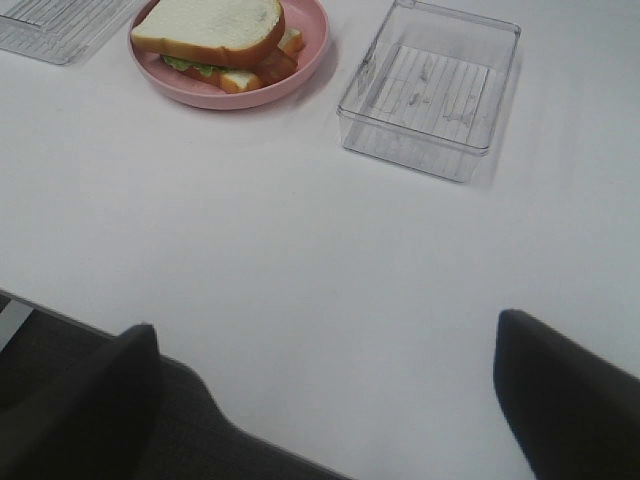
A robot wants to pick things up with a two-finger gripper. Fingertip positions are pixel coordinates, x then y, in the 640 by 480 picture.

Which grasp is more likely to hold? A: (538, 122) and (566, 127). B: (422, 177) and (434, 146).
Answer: B

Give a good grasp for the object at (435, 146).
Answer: [[480, 108], [508, 112]]

